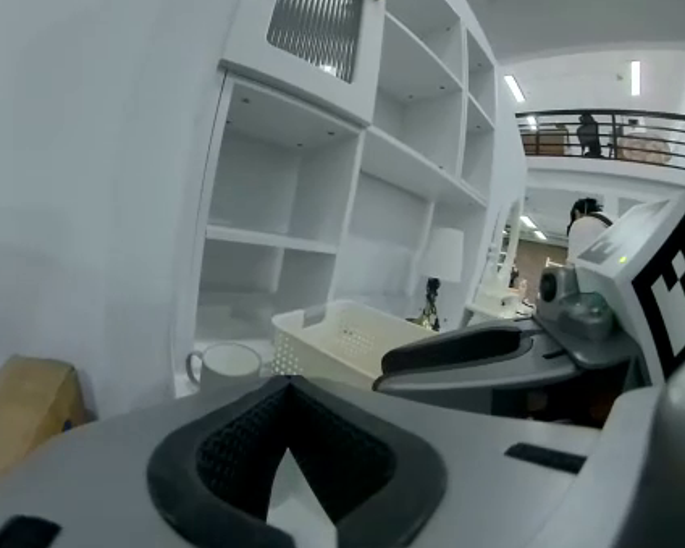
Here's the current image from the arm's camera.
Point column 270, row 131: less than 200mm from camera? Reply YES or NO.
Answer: NO
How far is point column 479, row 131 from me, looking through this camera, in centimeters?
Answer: Depth: 89cm.
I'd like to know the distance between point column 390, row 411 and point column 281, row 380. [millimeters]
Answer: About 51mm.
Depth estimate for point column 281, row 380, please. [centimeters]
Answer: I'd estimate 11cm.
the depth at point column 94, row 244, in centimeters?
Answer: I'd say 37cm.
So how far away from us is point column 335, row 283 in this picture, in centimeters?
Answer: Depth: 50cm.
